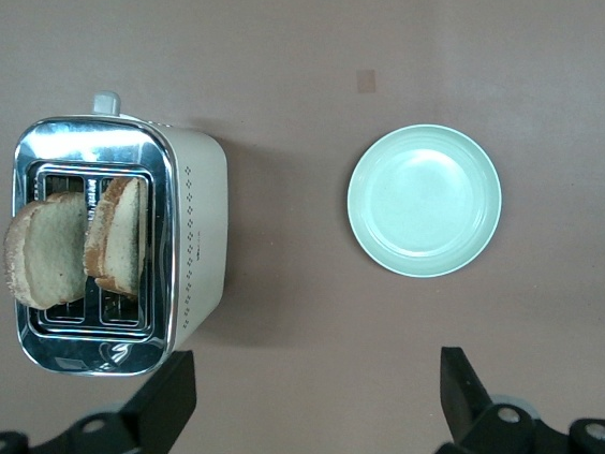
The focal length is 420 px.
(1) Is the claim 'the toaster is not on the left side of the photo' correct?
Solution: No.
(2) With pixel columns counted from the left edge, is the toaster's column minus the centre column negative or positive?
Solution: Negative.
